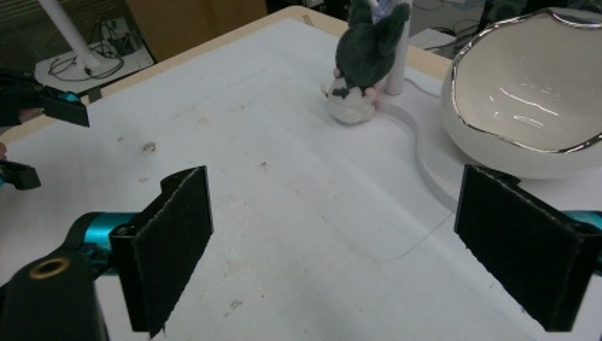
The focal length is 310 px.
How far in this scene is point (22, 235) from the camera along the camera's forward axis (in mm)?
310

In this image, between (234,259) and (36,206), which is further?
(36,206)

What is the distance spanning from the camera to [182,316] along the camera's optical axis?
9.09 inches

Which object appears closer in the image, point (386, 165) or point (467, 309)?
point (467, 309)

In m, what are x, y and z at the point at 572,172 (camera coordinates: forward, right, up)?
(0.219, 0.195, -0.002)

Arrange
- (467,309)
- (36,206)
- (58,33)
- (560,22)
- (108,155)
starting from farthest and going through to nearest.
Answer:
(58,33) → (108,155) → (36,206) → (560,22) → (467,309)

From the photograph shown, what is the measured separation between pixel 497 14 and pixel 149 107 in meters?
1.375

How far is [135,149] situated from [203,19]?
1.638 meters

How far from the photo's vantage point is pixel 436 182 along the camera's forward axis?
0.265 meters

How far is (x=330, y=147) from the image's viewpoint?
0.332 meters

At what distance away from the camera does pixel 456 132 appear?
25.0 centimetres

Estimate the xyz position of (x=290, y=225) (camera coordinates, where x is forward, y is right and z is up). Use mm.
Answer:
(272, -9, -48)

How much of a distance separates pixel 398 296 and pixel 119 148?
359 mm

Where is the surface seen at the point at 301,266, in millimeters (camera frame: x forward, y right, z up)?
(244, 1, -76)

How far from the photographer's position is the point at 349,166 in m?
0.308

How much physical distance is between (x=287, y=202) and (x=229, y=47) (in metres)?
0.364

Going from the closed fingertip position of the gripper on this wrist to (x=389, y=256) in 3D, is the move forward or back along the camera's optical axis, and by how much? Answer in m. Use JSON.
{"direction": "forward", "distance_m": 0.126}

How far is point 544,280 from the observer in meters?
0.069

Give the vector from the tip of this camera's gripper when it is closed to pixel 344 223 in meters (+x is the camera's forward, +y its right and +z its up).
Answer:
(0.152, 0.029, -0.039)

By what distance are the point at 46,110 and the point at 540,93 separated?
453mm

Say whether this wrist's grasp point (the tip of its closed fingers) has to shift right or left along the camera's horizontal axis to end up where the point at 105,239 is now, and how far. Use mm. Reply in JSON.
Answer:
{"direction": "left", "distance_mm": 53}

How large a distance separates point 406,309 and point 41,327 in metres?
0.213

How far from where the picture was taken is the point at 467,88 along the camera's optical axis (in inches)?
10.68

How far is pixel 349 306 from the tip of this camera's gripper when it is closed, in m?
0.141

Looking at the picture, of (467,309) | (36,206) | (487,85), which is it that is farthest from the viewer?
(36,206)

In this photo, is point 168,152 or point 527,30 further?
point 168,152

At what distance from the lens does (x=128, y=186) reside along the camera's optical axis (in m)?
0.336
